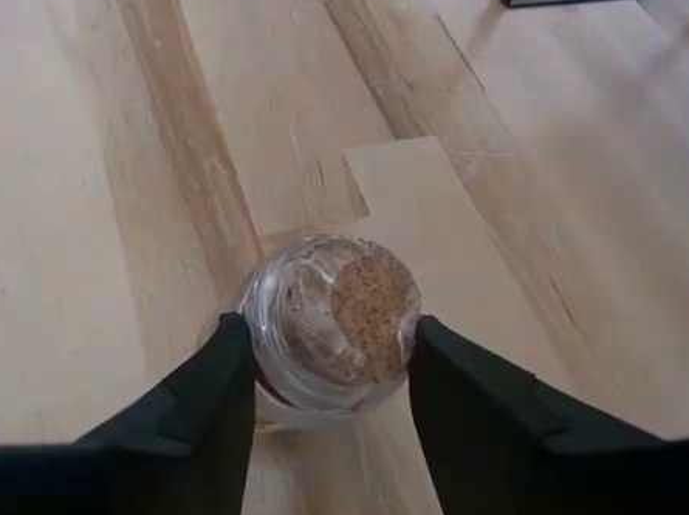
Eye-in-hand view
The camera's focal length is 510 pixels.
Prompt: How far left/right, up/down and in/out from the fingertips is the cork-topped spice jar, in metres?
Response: left 0.002 meters, up 0.011 meters, back 0.003 meters

